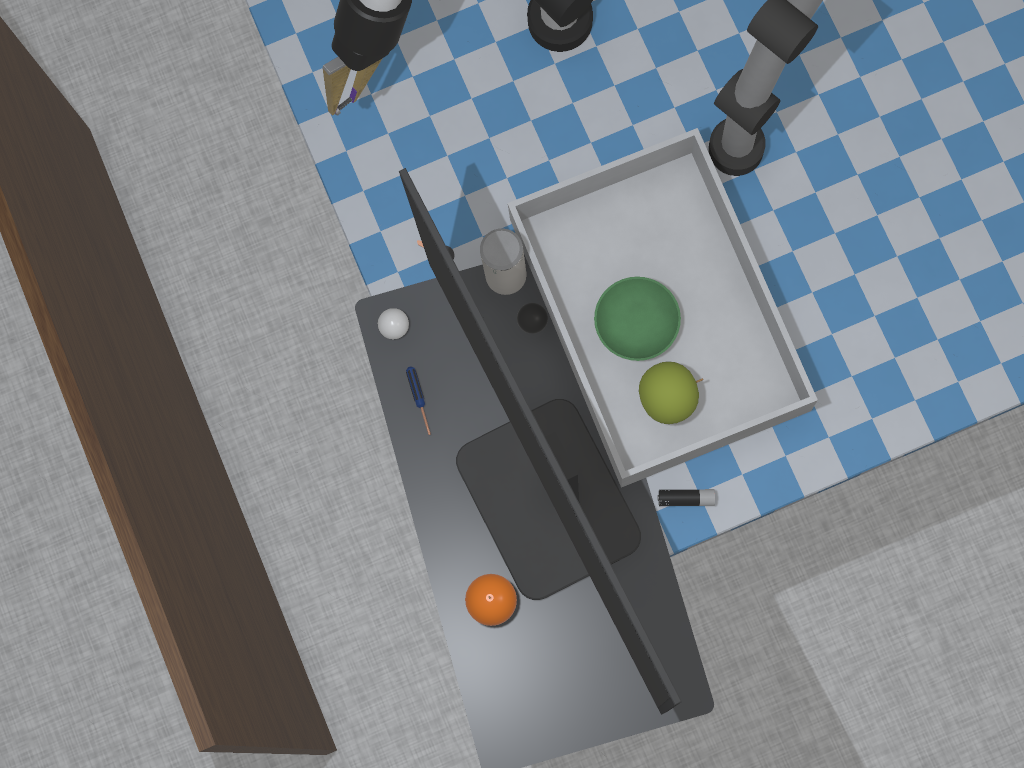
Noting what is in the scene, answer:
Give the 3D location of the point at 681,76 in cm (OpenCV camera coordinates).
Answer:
(22.4, -40.6, 250.5)

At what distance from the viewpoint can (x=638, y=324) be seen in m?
2.435

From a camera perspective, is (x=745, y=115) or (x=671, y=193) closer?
(x=745, y=115)

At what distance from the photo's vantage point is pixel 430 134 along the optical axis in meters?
2.504

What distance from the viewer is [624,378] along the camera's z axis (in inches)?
95.50

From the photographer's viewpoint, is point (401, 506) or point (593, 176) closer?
point (593, 176)

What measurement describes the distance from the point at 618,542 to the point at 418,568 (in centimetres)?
91.9

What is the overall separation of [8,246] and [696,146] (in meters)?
0.864

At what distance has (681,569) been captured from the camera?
3223 mm

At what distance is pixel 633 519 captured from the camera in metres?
2.383

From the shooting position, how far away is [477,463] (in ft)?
7.891

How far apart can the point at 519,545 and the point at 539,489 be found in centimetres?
7.5

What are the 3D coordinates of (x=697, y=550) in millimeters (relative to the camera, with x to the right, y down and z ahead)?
(315, 283, 3228)

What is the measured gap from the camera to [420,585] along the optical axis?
3236 millimetres

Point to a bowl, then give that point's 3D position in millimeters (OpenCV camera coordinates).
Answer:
[637,318], at (161, -84, 2436)

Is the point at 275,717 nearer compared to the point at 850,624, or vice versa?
the point at 275,717

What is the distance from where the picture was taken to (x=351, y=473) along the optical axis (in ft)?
10.757

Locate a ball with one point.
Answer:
(532, 318)

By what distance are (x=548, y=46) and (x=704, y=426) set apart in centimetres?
54.4
